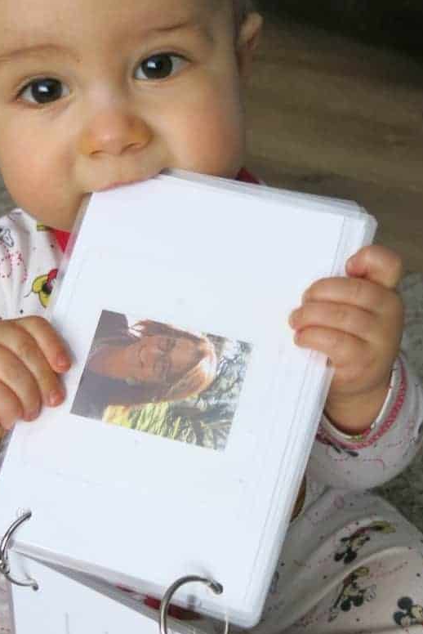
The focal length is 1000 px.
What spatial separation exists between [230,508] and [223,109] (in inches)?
9.7

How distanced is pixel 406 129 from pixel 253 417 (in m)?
1.12

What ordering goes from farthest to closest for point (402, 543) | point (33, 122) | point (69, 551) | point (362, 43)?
point (362, 43), point (402, 543), point (33, 122), point (69, 551)

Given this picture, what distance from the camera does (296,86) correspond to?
1.68 metres

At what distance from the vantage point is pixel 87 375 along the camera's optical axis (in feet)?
1.67

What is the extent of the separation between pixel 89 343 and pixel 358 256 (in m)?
0.14

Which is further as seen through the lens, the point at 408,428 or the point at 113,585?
the point at 408,428

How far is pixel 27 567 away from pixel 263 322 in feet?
0.55

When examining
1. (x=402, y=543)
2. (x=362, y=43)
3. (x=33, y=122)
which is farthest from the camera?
(x=362, y=43)

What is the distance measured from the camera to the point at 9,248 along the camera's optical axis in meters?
0.73

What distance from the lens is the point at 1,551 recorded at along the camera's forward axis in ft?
1.59

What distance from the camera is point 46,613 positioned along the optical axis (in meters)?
0.50

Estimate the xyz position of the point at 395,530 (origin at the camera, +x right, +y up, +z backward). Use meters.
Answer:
(0.13, -0.16, -0.73)

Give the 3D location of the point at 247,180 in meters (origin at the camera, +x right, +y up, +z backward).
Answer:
(0.03, 0.10, -0.71)

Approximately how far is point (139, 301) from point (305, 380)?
0.31ft

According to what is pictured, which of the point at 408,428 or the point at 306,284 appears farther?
the point at 408,428

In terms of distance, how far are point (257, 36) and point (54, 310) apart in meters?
0.28

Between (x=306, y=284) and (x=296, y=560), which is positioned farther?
(x=296, y=560)

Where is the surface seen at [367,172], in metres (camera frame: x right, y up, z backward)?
(0.22, 0.20, -1.40)

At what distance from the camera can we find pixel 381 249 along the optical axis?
19.7 inches

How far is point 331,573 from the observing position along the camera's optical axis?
2.34 ft

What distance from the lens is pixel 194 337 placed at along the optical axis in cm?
50

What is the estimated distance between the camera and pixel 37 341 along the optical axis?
0.51m
